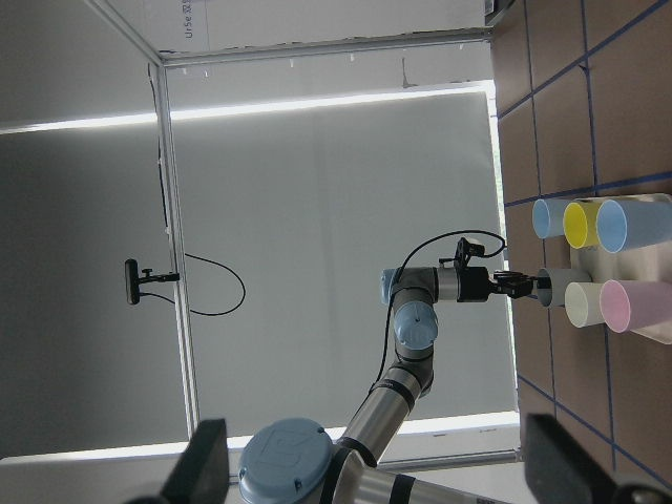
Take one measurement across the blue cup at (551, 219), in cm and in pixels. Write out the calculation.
Physical size ≈ 7.1 cm
Edge pixels: (551, 198), (551, 236)
Apparent size = 236 - 198 = 38 px
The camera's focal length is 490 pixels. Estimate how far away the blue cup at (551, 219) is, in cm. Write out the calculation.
Depth = focal length · physical size / apparent size = 490 · 7.1 / 38 = 91.6 cm
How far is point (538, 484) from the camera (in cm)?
13.7
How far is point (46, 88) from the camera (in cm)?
209.5
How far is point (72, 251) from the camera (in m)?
2.100
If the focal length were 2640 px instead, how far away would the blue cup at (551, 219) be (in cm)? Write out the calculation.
Depth = focal length · physical size / apparent size = 2640 · 7.1 / 38 = 493.3 cm
